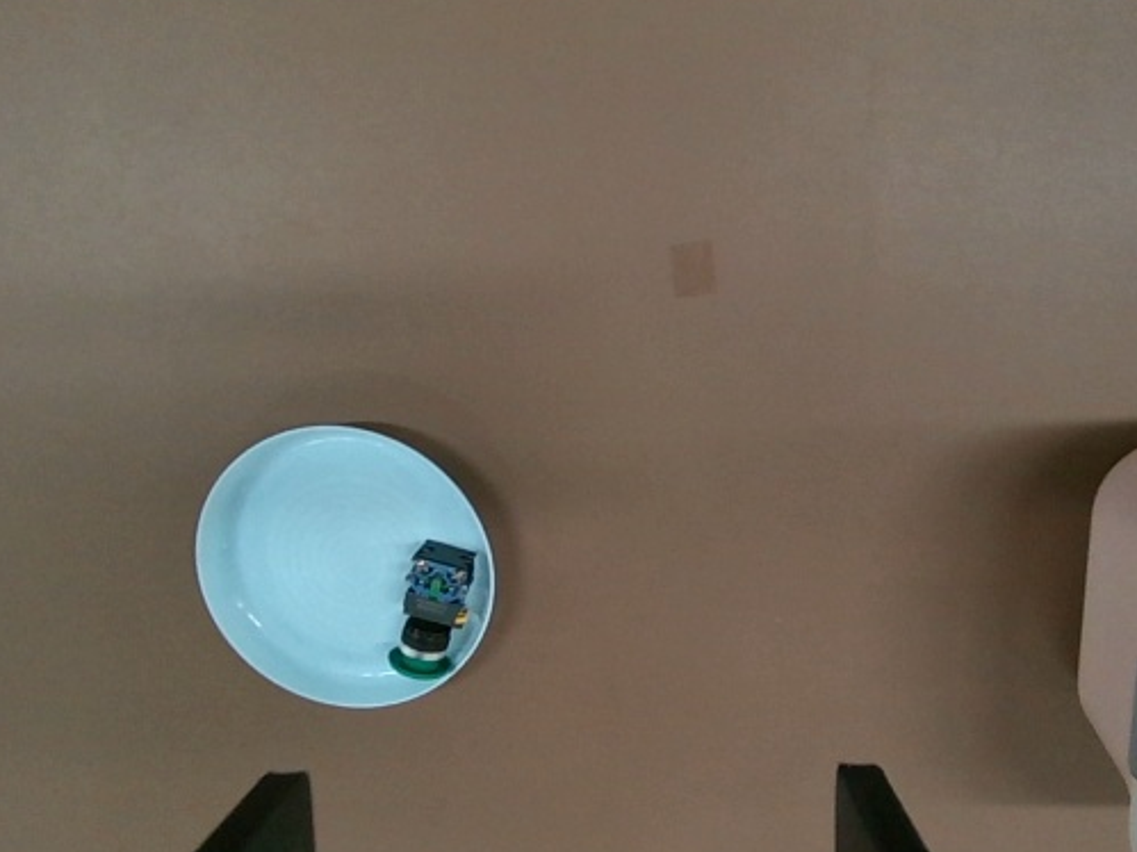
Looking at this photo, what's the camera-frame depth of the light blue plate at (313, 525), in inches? around 22 in
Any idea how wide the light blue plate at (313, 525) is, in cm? around 18 cm
